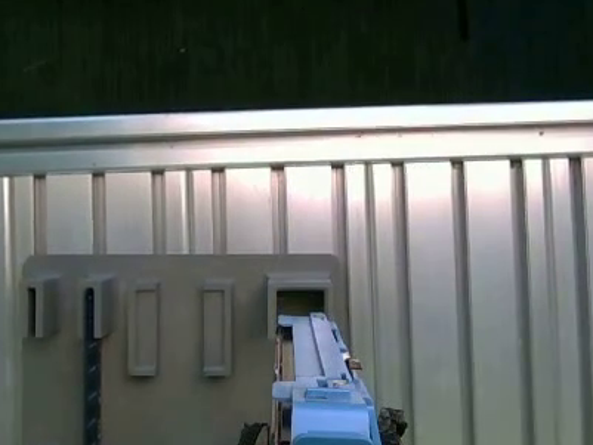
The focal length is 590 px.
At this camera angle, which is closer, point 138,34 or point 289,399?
point 289,399

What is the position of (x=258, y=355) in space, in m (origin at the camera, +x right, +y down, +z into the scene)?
(-0.025, 0.085, 0.376)

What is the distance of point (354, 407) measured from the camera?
144mm

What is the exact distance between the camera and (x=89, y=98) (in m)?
1.184

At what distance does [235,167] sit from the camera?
1.270ft

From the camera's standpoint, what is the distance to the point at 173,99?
1186mm

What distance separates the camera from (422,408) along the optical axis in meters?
0.391

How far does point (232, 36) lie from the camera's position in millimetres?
1189

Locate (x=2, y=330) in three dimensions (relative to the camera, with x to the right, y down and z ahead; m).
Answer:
(-0.194, 0.071, 0.381)

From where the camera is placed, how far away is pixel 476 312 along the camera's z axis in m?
0.392

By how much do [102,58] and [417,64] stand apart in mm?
647

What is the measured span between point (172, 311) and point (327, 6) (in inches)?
38.25

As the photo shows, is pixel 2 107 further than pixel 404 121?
Yes

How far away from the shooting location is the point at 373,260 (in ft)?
1.278

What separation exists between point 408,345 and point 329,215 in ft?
0.330

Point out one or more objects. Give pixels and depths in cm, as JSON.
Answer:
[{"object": "fixture plate", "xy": [181, 359], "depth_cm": 37.4}, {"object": "disk", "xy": [321, 411], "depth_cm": 14.2}]

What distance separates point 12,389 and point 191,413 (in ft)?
0.393
